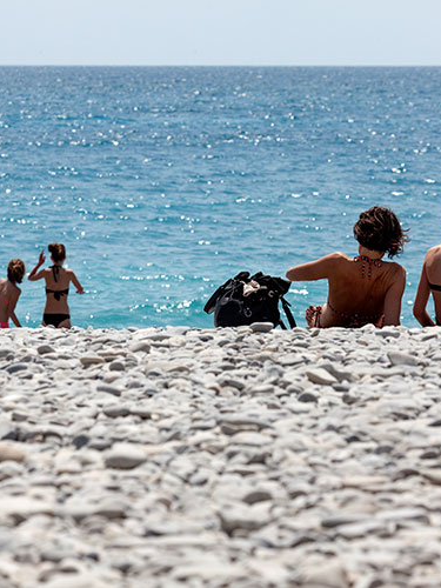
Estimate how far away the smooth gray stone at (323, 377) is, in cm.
794.9
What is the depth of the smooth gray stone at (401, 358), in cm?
857.8
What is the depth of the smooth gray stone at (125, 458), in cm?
618.4
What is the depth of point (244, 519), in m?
5.29
